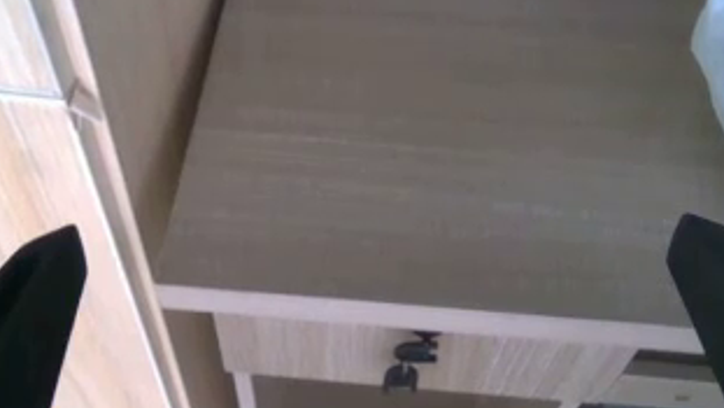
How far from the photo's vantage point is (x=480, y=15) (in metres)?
0.653

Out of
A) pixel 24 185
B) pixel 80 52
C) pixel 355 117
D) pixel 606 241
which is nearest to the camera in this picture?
pixel 80 52

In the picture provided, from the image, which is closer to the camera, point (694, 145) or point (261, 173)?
point (261, 173)

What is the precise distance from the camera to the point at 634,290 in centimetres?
48.9

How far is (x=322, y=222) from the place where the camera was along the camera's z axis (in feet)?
1.656

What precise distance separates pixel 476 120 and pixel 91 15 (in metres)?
0.283

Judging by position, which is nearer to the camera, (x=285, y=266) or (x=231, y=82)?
(x=285, y=266)

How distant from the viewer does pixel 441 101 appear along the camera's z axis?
1.918 feet

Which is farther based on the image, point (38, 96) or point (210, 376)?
point (210, 376)

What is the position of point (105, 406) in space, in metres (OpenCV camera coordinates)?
(-0.253, 0.200, 0.727)

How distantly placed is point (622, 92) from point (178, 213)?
1.129 ft

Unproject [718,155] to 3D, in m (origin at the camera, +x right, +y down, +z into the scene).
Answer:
(0.250, -0.032, 0.572)

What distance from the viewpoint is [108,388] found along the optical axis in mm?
690

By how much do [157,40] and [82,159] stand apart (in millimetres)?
114

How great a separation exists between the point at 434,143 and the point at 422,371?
0.540ft

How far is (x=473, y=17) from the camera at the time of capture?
0.650 meters

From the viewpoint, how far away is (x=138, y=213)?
0.516 m

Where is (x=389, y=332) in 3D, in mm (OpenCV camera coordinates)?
(18, 87, 514)

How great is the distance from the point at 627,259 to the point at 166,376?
15.67 inches

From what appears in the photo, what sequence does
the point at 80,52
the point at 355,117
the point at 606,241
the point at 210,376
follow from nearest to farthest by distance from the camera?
the point at 80,52 < the point at 606,241 < the point at 355,117 < the point at 210,376

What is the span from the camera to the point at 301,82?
586mm

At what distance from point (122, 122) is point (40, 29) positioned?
0.331 feet

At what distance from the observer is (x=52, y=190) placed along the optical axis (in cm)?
46.6
